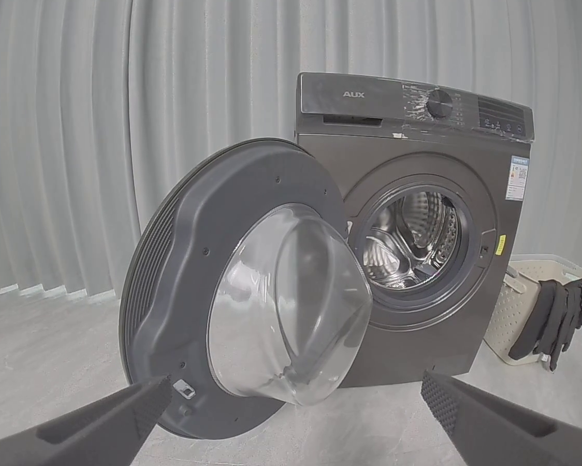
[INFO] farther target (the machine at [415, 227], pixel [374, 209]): The machine at [415, 227].
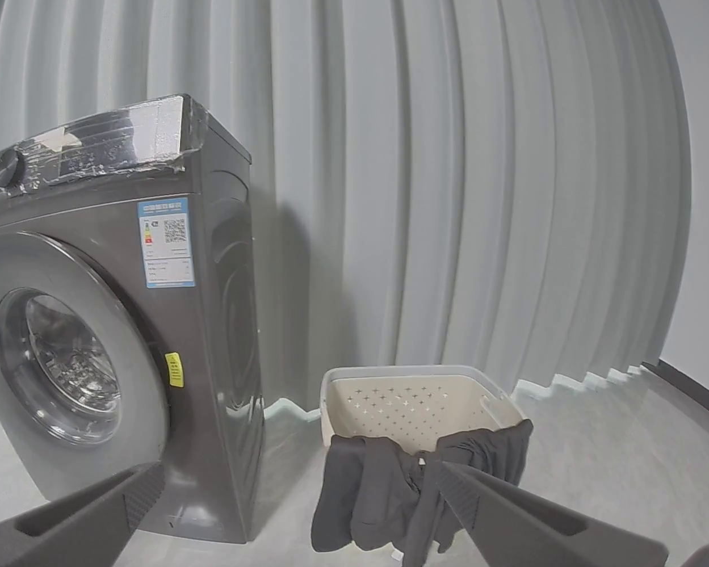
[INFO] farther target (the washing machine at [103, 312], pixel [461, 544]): Pixel [461, 544].
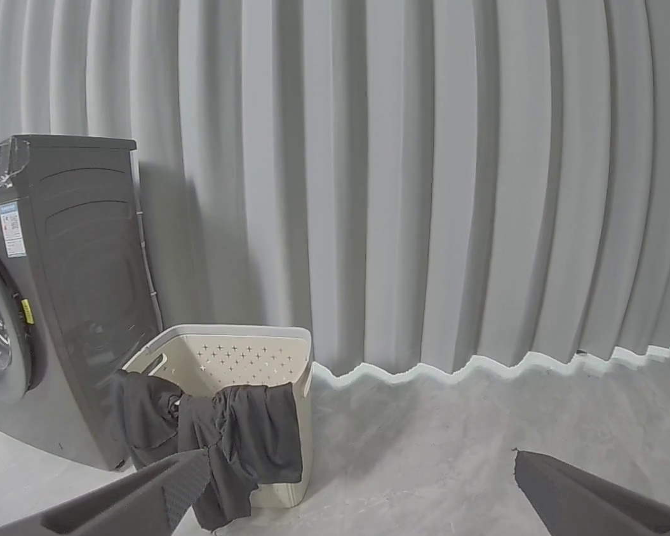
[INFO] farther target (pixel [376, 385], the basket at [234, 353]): Pixel [376, 385].
